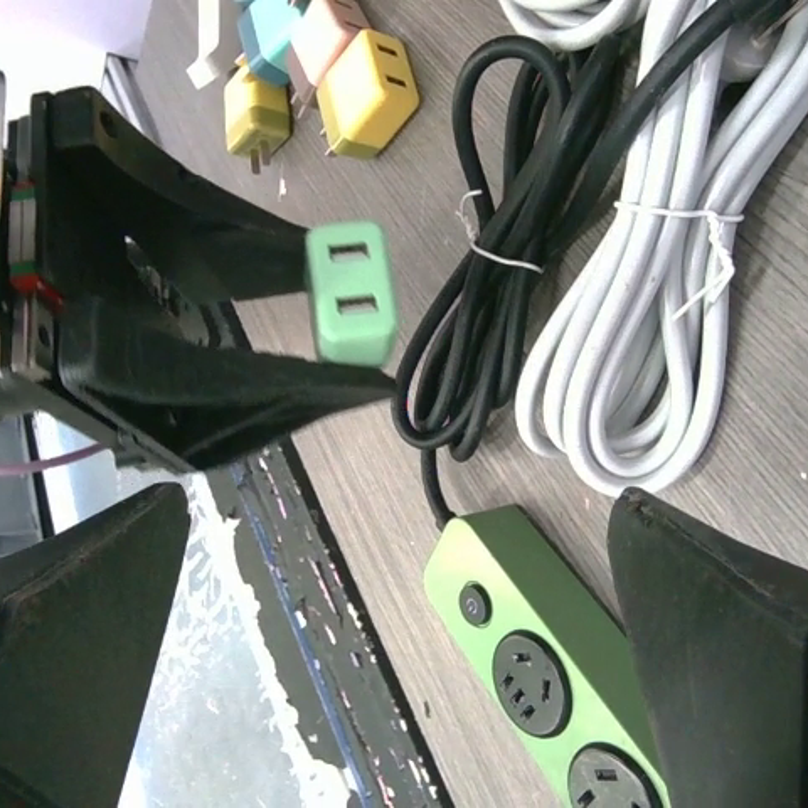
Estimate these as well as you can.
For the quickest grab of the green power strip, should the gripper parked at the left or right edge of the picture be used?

Right.

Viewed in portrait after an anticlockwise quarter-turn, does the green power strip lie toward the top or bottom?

Top.

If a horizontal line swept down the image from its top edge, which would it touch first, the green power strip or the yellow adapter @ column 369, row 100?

The yellow adapter.

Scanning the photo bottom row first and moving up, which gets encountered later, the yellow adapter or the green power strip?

The yellow adapter.

